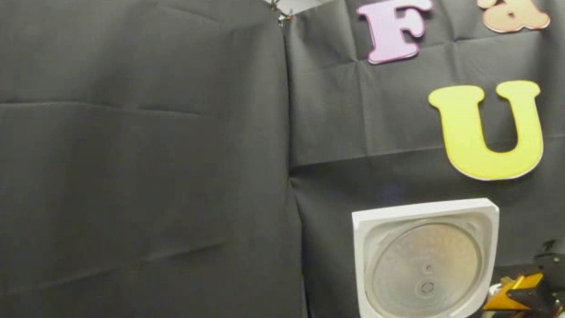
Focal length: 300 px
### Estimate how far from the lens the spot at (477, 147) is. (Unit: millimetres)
745 mm.

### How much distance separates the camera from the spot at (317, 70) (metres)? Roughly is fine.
1.15 m.

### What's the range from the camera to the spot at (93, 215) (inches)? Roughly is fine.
21 in.

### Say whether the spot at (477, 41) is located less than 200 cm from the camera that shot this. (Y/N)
Y.

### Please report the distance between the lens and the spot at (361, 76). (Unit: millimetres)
1040 mm.

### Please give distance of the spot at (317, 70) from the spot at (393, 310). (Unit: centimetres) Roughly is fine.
102 cm.

